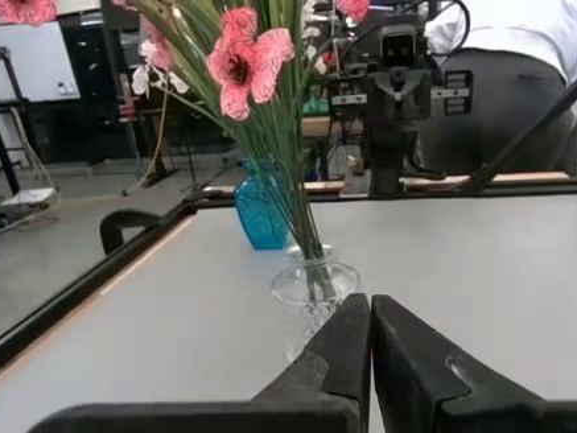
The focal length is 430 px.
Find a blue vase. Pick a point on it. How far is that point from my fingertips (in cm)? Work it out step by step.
Where the fingertips would meet: at (368, 317), depth ~ 11.0 cm
Blue vase: at (264, 225), depth ~ 60.3 cm
Forward = object depth - fingertip depth = 60.3 - 11.0 = 49.3 cm
Right of the fingertips ~ -10.0 cm
Down from the fingertips ~ -4.4 cm
Straight-line distance = sqrt(forward**2 + right**2 + down**2) = sqrt(49.3**2 + (-10.0)**2 + (-4.4)**2) = 50.5 cm
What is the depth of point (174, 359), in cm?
39.6
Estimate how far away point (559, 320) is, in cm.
41.0
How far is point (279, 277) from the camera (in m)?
0.356
